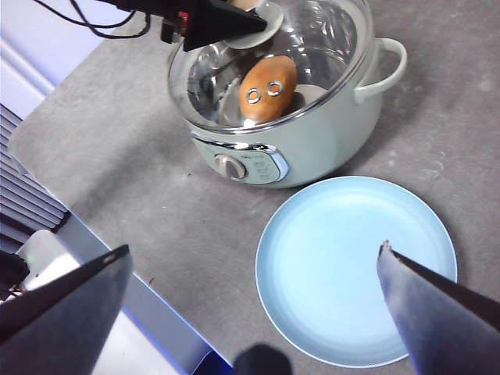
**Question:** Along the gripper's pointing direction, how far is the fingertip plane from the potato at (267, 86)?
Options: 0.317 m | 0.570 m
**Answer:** 0.317 m

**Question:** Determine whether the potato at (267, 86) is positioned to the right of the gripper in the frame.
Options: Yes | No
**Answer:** Yes

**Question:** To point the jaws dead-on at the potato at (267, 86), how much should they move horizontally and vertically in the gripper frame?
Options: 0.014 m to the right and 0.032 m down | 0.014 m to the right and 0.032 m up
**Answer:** 0.014 m to the right and 0.032 m up

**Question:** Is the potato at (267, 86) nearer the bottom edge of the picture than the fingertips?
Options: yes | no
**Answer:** no

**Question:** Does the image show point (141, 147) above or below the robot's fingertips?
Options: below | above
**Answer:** above

